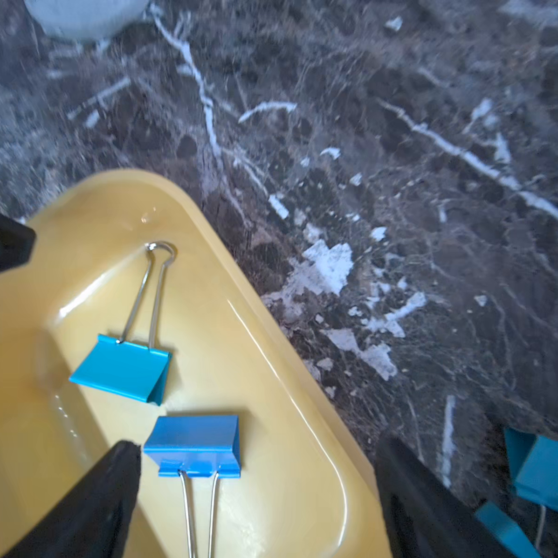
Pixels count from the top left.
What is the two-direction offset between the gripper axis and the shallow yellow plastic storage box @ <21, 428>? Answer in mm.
135 mm to the left / 65 mm down.

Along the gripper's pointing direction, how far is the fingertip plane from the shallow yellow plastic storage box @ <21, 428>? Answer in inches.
2.5 in.

